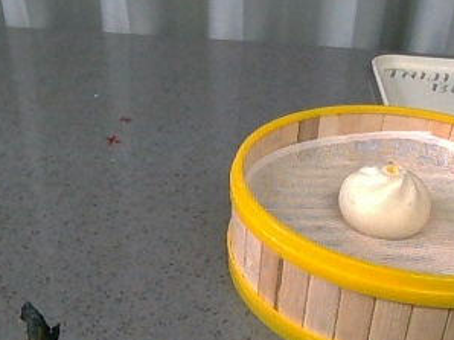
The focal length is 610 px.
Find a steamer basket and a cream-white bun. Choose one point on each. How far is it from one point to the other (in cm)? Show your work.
Steamer basket: pixel (372, 319), depth ≈ 29.8 cm
Cream-white bun: pixel (383, 200), depth ≈ 36.7 cm
Difference in the image plane ≈ 6.4 cm
Depth difference = 36.7 − 29.8 = 6.9 cm
Straight-line distance = √(difference in the image plane² + depth difference²) = √(6.4² + 6.9²) = 9.4 cm
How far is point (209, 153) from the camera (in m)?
0.530
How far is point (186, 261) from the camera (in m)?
0.394
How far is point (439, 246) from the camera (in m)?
0.374
